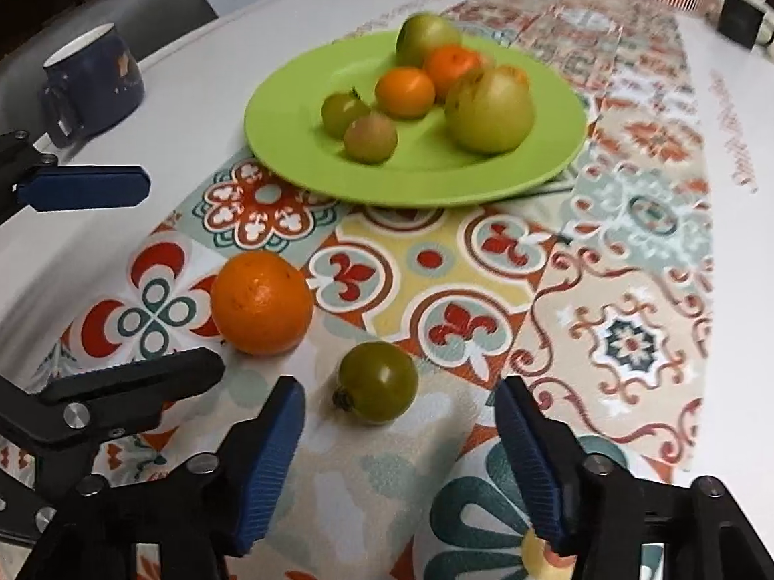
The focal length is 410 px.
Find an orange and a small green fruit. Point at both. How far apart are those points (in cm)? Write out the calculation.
Orange: at (261, 299), depth ≈ 13.7 cm
Small green fruit: at (377, 375), depth ≈ 12.9 cm
Gap in the image plane ≈ 4.7 cm
Depth gap = 13.7 − 12.9 = 0.8 cm
Straight-line distance = √(gap in the image plane² + depth gap²) = √(4.7² + 0.8²) = 4.8 cm
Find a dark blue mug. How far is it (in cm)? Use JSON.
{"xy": [94, 85], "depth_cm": 24.9}
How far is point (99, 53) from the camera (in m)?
0.24
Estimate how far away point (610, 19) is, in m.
0.43
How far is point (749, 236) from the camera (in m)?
0.19
